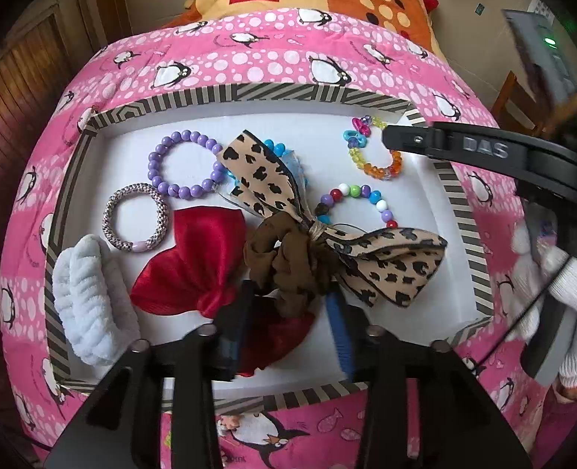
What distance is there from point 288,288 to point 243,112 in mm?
164

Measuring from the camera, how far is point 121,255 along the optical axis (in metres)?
0.14

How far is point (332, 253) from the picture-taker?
0.407ft

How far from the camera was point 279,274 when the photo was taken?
0.11 m

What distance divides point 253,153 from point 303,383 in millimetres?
145

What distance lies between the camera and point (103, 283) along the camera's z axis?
4.02 inches

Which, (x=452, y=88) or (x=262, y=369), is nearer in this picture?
(x=262, y=369)

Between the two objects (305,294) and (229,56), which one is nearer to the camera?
(305,294)

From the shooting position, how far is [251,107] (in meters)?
0.18

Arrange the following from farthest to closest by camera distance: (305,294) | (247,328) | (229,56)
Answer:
(229,56) → (305,294) → (247,328)

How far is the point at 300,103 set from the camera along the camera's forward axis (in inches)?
7.47

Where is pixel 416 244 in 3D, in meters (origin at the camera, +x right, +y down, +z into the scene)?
(0.061, 0.005, 0.097)

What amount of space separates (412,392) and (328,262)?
5.18 inches

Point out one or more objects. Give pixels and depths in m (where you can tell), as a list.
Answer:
- white fluffy scrunchie (91,299)
- purple bead bracelet (184,166)
- leopard-print bow (398,263): 0.110 m
- round-bead colourful bracelet (359,203)
- silver-pink hair band (136,221)
- red bow (195,259): 0.122 m

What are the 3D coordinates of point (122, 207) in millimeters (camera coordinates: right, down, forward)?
(-132, -22, 146)

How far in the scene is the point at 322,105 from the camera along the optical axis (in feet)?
0.64

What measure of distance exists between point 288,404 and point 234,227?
4.14 inches

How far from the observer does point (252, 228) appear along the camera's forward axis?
15.6cm
